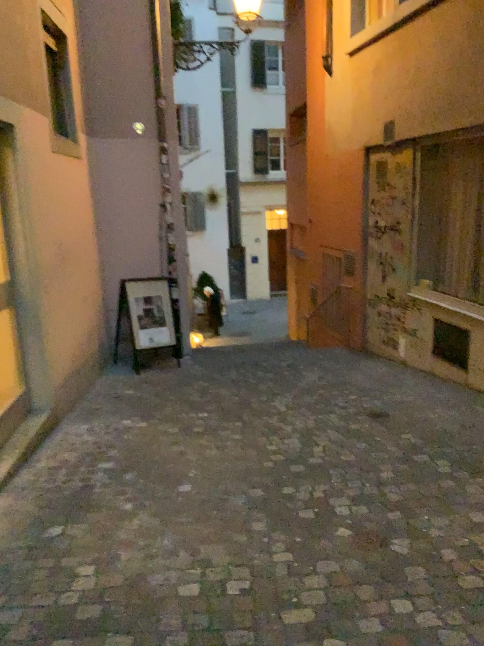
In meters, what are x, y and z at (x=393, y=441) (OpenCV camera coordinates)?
(1.10, 0.91, 3.88)

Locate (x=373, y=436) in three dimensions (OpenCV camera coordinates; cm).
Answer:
(99, 90, 401)

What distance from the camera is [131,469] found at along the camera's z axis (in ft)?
11.9

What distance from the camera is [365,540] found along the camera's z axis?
2582mm

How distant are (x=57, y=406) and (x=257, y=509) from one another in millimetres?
2308

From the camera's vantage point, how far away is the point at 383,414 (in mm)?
4508

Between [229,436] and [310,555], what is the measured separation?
1.78 metres

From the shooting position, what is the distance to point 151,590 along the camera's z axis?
7.45ft

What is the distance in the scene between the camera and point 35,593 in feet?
7.54

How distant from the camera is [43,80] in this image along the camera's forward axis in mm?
4492

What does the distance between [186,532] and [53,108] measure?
149 inches

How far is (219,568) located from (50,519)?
1.08m

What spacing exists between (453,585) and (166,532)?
1.37 m

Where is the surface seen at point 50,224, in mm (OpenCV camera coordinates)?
(-1601, -766, 4516)

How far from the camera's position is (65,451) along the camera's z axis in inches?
156

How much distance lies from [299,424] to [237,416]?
59cm

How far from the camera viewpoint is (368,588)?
7.27 ft

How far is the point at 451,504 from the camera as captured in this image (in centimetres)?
288
